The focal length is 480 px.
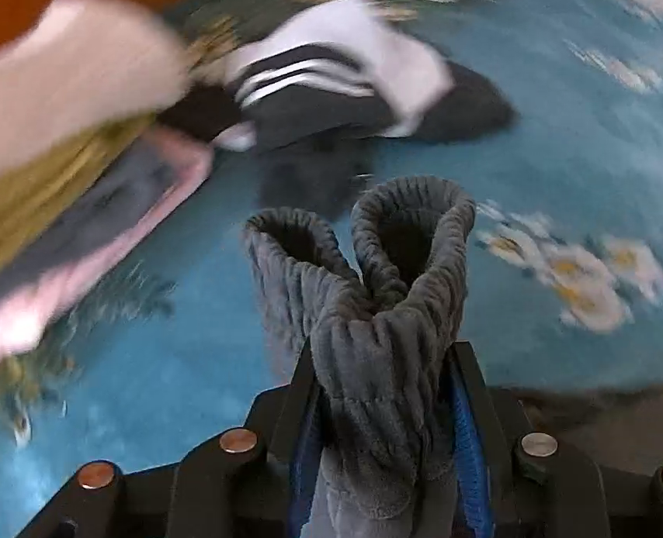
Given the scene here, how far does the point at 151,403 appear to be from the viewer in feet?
1.090

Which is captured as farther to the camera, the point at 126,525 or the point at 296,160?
the point at 296,160

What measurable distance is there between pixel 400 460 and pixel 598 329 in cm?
35.6

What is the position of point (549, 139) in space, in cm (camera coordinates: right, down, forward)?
(28.6, -16.8, 56.8)

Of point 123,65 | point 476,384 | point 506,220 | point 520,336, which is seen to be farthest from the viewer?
point 506,220

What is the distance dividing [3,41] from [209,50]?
0.355 m

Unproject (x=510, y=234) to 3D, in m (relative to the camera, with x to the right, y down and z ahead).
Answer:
(0.181, -0.033, 0.460)

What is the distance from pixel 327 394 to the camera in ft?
0.335

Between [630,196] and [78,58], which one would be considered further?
[630,196]

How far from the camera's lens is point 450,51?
71.3 centimetres

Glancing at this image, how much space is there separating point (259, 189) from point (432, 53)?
265mm

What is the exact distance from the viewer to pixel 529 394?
341 millimetres

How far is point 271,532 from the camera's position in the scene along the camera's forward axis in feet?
0.226

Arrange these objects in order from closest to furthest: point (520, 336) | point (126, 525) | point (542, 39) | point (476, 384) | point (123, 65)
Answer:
point (126, 525) < point (476, 384) < point (123, 65) < point (520, 336) < point (542, 39)

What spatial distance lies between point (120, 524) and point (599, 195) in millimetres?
573

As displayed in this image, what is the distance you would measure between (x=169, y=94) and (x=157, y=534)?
0.364 meters

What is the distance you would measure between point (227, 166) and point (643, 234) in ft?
1.566

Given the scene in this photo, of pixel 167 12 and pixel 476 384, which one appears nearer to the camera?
pixel 476 384

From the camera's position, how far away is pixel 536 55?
2.402ft

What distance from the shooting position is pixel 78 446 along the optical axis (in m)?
0.302

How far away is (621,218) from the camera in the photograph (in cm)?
47.5

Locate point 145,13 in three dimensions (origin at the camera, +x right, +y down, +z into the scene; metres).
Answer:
(-0.374, -0.481, 0.781)

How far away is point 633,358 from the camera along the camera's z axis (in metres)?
0.359
